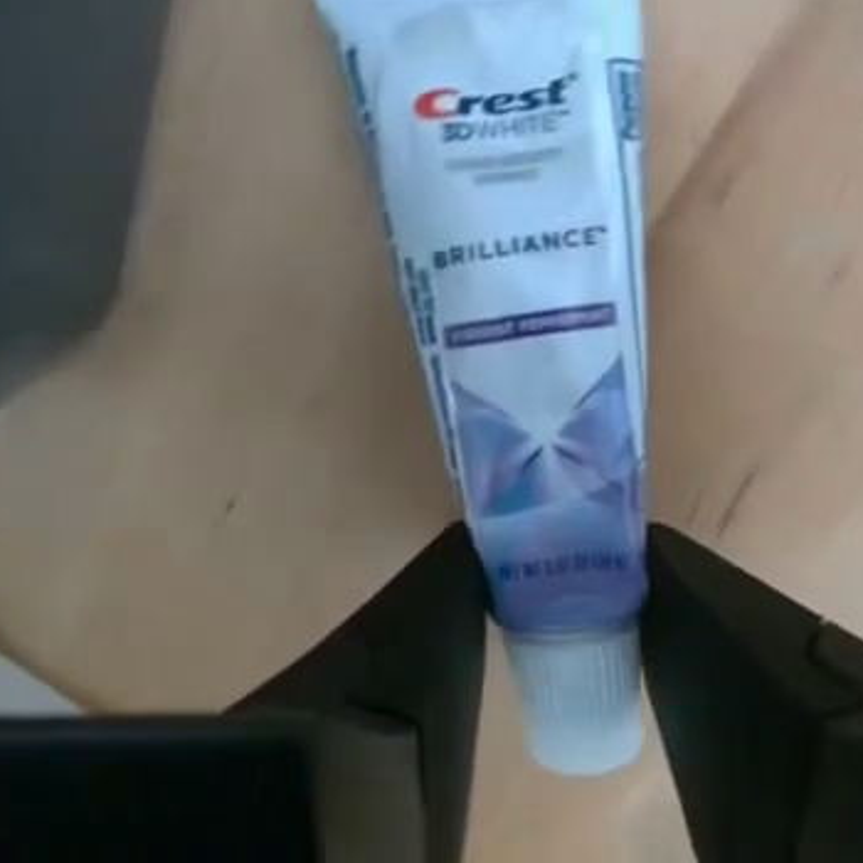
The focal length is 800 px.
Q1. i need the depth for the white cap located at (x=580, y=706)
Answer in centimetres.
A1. 10 cm

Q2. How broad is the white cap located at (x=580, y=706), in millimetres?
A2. 15 mm

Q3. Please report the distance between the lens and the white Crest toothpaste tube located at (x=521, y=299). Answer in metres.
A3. 0.08 m

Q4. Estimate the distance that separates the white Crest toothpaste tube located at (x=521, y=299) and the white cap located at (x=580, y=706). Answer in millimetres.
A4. 50 mm

